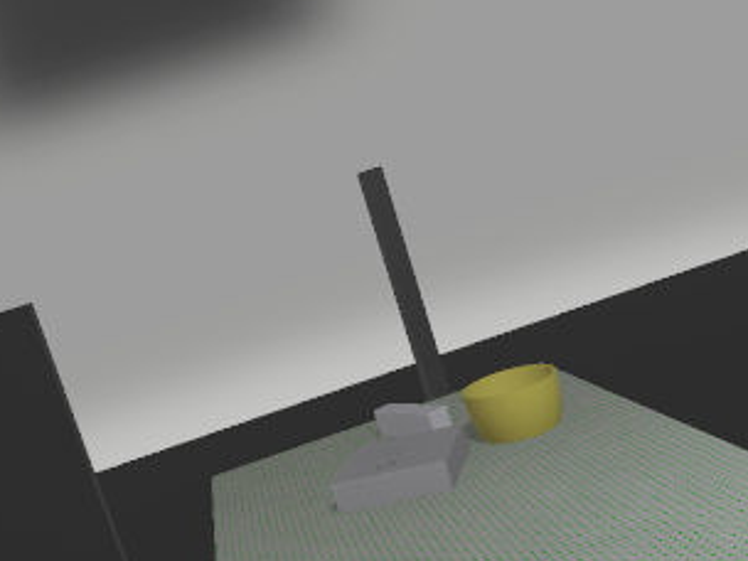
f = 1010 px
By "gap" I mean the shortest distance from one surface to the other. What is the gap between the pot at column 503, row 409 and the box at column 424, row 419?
45 millimetres.
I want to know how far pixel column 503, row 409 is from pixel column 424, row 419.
143 millimetres.
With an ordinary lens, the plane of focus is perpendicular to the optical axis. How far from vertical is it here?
6 deg.
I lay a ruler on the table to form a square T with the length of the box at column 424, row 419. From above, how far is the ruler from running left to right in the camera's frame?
34 deg.
